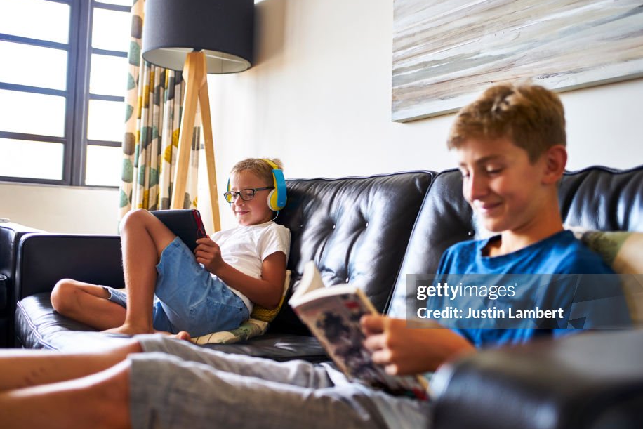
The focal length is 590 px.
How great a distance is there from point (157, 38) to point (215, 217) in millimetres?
922

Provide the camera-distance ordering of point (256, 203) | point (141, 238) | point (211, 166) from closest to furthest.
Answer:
point (141, 238)
point (256, 203)
point (211, 166)

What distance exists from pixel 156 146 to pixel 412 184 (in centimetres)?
272

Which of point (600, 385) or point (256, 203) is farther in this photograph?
point (256, 203)

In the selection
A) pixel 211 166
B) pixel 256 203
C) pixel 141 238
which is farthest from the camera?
pixel 211 166

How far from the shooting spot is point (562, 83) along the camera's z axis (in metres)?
1.63

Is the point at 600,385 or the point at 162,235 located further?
the point at 162,235

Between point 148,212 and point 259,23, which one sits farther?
point 259,23

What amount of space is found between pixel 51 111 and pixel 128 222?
2944 mm

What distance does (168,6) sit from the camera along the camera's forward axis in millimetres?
2851

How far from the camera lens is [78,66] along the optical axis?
4.30m

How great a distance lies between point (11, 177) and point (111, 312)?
2.75 meters

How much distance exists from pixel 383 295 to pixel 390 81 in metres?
1.04

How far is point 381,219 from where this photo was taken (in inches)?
65.9

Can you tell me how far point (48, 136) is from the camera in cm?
424

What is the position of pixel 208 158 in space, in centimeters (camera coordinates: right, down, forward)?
(-60, -30, 316)

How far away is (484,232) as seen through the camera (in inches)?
52.5

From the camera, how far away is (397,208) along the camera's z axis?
1654 millimetres

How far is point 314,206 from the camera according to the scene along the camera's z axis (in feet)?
6.52

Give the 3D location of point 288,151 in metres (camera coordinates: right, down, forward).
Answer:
(-0.16, -0.31, 2.93)

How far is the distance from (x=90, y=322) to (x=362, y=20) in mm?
1570

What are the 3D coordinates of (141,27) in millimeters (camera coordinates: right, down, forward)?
(-1195, -1245, 3978)

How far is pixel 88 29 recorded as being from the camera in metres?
4.32
